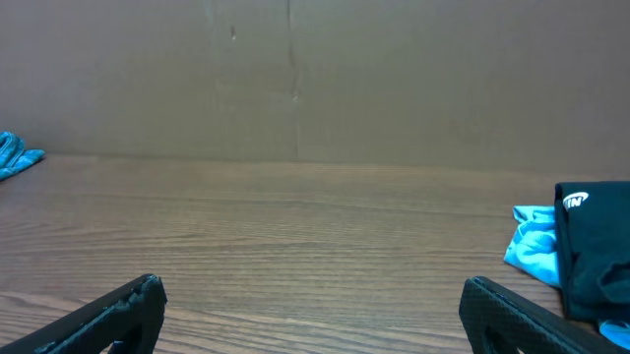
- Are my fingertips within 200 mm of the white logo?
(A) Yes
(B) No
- (B) No
